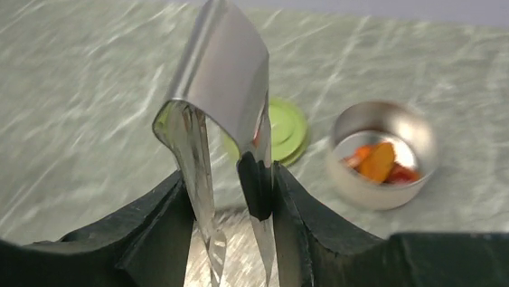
Q: Depth reading at the lunch box at (383, 150)?
A: Estimated at 15.7 inches.
Q: sideways move needed to align with the lunch box at (383, 150)?
A: 6.3 inches right, more or less.
